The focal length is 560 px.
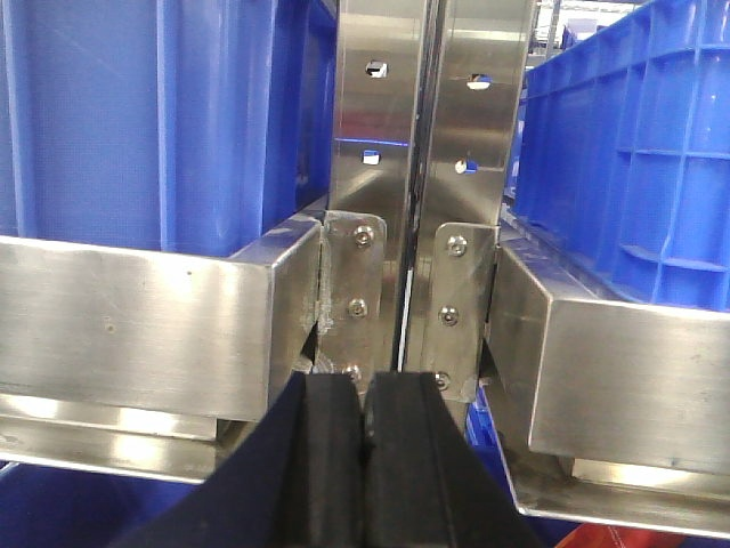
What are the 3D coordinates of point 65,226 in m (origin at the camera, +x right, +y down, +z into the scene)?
(-0.135, -0.010, 0.272)

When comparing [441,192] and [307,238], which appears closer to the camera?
[307,238]

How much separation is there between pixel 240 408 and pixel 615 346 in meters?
0.159

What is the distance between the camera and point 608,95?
1.158 feet

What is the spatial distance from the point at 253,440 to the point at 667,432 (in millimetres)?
216

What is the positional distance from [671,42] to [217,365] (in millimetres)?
253

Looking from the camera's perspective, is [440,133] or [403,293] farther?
[403,293]

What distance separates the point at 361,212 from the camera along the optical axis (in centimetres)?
33.6

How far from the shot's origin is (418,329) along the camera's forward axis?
0.366 meters

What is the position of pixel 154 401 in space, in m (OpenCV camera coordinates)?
(-0.081, 0.064, 0.237)

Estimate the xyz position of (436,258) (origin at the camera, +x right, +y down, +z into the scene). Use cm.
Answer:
(5.4, 0.7, 34.8)

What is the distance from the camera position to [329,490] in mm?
79

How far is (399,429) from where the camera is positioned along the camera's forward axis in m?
0.088

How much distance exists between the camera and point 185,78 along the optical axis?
0.261m

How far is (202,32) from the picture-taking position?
0.255 metres

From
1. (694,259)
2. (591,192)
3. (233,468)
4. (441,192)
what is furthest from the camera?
(591,192)

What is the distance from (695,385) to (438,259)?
154 millimetres

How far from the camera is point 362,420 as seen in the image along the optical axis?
0.092 metres

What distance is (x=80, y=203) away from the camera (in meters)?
0.273

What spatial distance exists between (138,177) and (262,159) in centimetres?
6.1

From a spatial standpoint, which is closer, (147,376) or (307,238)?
(147,376)

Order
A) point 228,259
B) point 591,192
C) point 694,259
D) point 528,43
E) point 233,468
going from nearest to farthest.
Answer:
point 233,468
point 228,259
point 694,259
point 528,43
point 591,192

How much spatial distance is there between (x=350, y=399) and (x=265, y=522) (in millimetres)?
35
